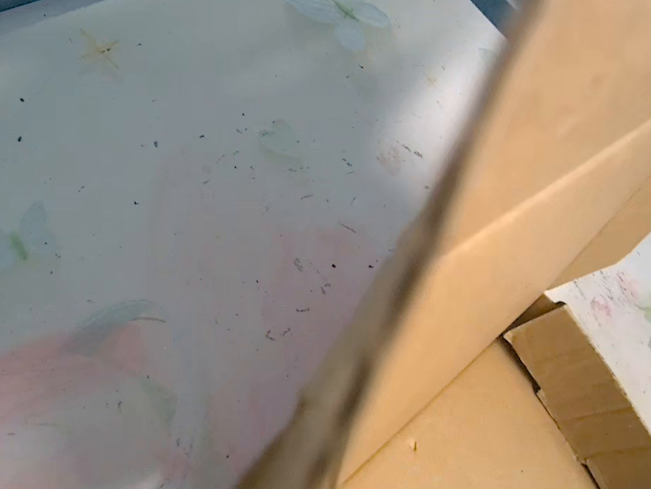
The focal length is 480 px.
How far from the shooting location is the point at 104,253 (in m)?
0.259

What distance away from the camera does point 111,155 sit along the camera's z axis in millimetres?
290

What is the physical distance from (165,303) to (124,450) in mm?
78

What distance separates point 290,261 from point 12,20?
0.238 meters

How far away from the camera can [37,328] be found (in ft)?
0.735

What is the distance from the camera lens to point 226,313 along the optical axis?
11.03 inches

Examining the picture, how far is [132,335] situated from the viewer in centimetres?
24.6

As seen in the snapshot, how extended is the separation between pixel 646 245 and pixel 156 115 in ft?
1.733

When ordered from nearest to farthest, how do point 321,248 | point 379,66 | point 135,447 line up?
point 135,447, point 321,248, point 379,66

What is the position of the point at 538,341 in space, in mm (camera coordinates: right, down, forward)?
(146, 66, 353)

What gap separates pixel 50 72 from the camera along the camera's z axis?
29.5 centimetres

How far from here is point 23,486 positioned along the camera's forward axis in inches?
7.53

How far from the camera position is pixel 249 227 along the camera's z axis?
1.041 ft

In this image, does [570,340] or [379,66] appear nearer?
[570,340]

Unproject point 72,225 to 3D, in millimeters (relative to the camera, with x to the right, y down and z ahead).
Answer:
(-145, -9, 257)

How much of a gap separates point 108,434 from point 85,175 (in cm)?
14.2

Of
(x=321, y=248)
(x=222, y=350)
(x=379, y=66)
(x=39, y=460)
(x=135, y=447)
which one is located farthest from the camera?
(x=379, y=66)

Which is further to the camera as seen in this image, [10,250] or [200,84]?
[200,84]

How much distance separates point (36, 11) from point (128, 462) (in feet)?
0.948

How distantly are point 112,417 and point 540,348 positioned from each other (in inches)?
11.29

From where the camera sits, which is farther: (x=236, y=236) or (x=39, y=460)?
(x=236, y=236)

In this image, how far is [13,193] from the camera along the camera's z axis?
0.248m

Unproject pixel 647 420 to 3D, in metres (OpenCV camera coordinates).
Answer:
(0.268, 0.141, 0.434)
